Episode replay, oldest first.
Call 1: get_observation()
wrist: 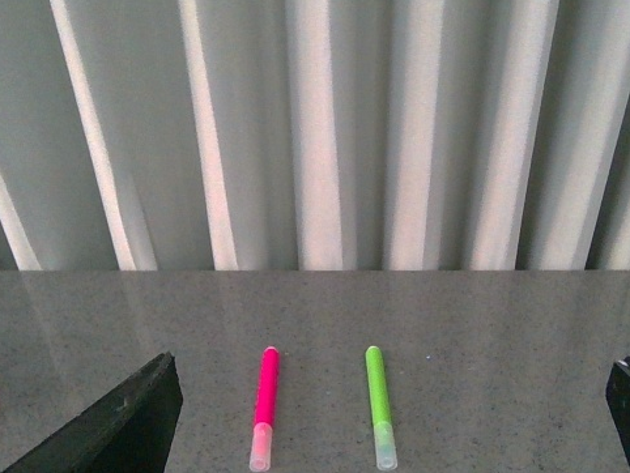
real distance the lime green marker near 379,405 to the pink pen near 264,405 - 10 cm
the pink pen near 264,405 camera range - 44 cm
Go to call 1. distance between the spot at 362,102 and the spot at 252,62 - 13 cm
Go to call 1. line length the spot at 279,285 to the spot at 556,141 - 37 cm
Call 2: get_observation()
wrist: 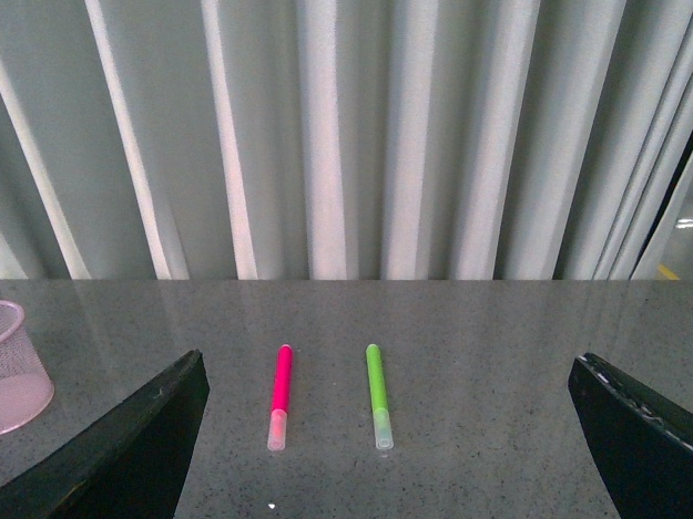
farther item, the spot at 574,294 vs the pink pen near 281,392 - the spot at 574,294
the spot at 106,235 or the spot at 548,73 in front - the spot at 548,73
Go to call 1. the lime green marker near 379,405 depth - 44 cm
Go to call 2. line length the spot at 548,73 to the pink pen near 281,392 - 49 cm
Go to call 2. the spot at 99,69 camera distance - 56 cm
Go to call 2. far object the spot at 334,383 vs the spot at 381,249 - the spot at 381,249
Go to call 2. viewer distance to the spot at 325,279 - 67 cm
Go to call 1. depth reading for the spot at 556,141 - 59 cm
